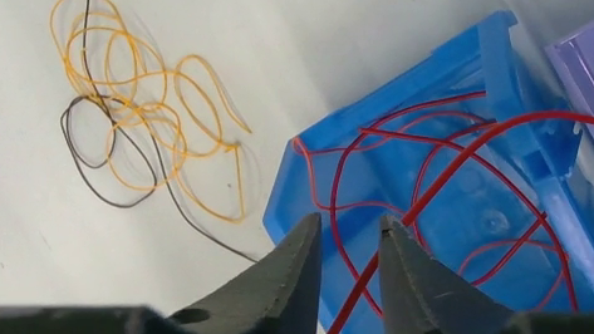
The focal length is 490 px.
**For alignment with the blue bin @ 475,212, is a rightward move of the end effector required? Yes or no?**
Yes.

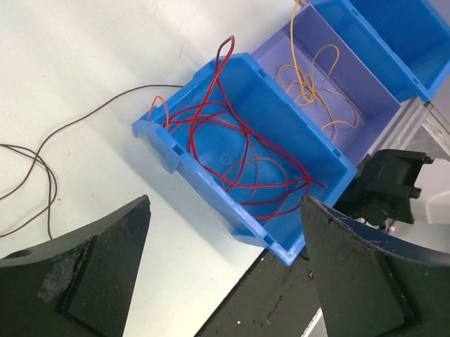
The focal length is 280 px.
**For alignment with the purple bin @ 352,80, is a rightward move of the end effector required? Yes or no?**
Yes.

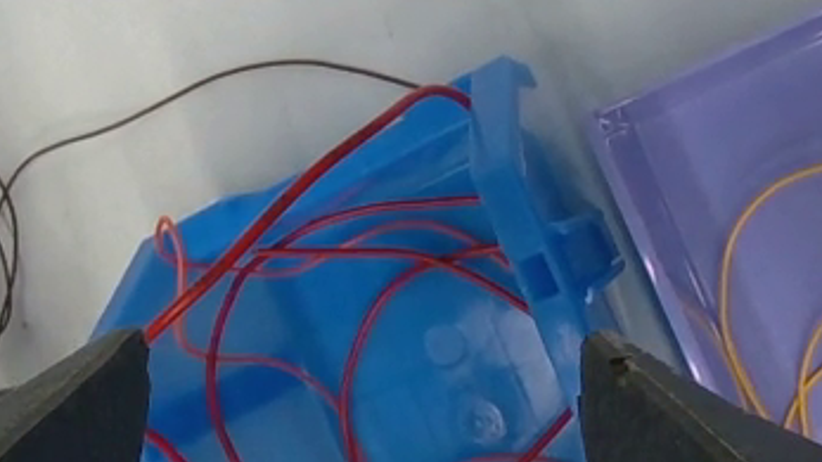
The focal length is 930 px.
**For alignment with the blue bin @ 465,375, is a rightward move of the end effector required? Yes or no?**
Yes.

